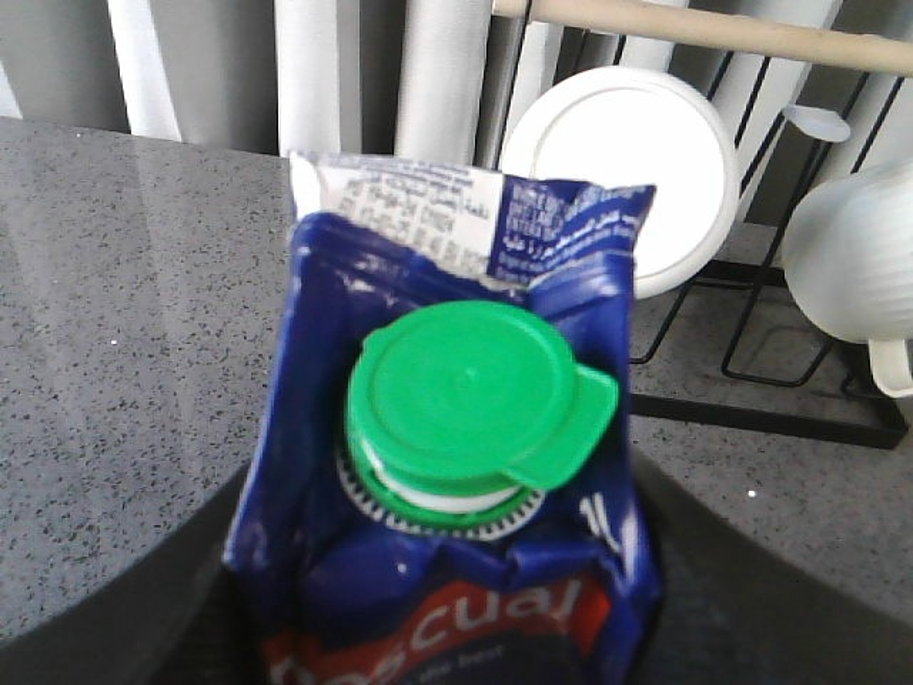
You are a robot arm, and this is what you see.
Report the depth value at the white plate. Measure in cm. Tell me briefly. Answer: Looks like 25.0 cm.
